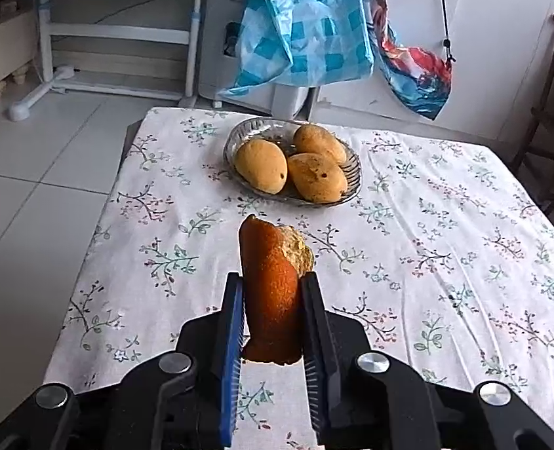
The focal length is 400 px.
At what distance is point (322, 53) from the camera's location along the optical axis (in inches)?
44.25

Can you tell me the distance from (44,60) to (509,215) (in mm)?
1552

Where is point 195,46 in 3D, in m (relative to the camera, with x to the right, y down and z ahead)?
(-0.275, -0.595, 1.243)

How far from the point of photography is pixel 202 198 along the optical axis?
14.65 inches

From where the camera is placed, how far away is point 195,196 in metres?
0.371

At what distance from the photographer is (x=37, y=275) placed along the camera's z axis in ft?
2.496

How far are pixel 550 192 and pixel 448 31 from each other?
69.6cm

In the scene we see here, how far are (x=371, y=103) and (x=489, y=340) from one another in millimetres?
1203

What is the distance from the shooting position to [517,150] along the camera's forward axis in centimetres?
148.4

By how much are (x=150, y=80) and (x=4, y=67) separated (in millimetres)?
590

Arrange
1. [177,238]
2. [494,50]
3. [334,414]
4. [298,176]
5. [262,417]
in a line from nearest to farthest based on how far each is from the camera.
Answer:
[334,414] < [262,417] < [177,238] < [298,176] < [494,50]

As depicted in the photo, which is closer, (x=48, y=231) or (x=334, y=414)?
(x=334, y=414)

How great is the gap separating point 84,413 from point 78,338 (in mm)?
208

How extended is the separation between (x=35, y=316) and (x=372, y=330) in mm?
684

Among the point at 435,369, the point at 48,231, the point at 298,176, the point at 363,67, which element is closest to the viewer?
the point at 435,369

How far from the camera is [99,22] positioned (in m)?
1.279

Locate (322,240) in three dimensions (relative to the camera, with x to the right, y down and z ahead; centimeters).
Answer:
(4.1, 1.4, 36.3)

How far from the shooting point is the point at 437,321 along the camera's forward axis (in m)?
0.312

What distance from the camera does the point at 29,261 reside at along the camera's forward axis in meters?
0.779

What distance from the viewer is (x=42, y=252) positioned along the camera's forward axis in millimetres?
808

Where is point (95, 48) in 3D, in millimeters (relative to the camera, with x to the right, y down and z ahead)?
(-722, -685, 1372)

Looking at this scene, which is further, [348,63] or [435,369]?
[348,63]

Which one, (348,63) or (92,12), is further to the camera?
(92,12)
